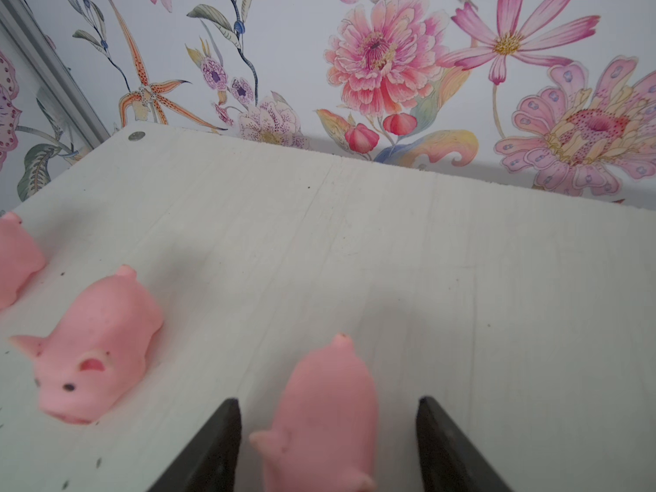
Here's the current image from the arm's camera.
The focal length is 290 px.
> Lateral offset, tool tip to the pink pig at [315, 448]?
Left: 3 millimeters.
